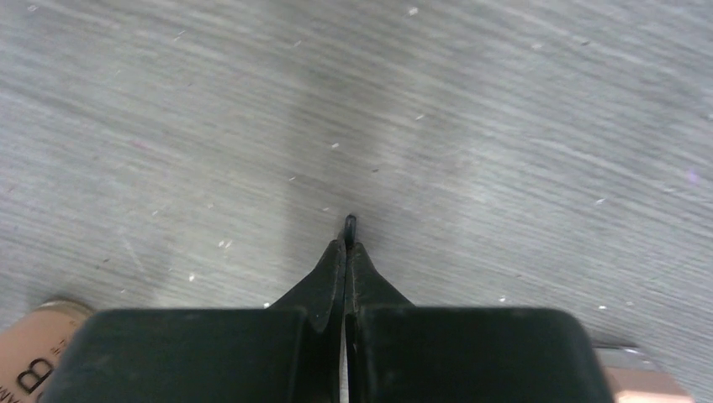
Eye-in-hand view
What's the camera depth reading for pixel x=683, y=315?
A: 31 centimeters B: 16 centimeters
B
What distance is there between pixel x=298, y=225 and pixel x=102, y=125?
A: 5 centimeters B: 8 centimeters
B
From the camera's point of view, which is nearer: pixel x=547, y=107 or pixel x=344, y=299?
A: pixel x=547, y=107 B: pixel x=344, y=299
B
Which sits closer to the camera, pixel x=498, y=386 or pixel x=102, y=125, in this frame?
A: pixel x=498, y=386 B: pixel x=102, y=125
A
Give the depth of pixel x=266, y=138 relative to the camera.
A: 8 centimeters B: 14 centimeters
B
